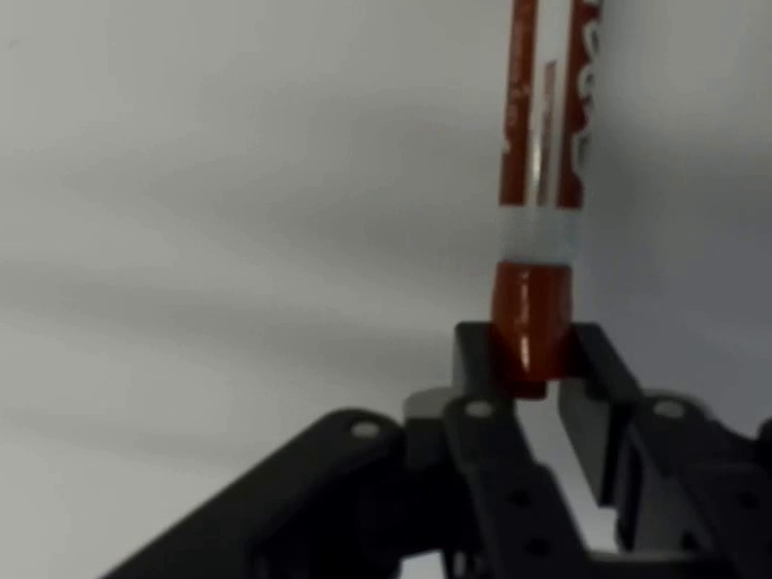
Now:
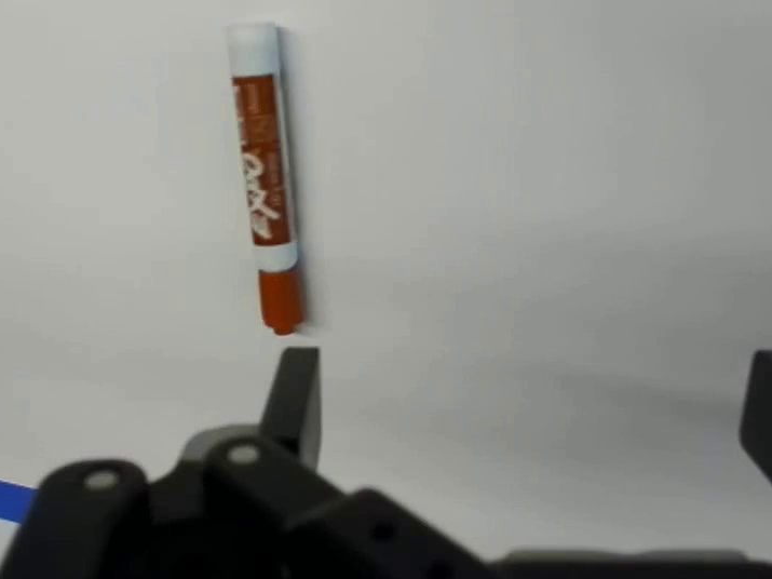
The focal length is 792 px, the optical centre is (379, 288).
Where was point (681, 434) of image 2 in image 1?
hidden
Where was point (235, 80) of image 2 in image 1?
out of view
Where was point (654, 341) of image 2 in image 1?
[453, 319]
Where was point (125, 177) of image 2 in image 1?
out of view
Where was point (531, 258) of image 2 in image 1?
[278, 197]
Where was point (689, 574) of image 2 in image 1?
on the gripper
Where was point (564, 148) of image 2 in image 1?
[329, 21]
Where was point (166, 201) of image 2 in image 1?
out of view
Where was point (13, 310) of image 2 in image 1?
out of view
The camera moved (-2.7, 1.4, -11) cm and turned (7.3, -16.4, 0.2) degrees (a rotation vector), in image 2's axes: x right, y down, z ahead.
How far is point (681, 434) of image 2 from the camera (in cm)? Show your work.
Match in image 1: hidden, so can't triangulate
Depth ≈ 32.3 cm
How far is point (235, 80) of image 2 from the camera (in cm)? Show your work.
Match in image 1: out of view, so can't triangulate
Depth ≈ 29.3 cm
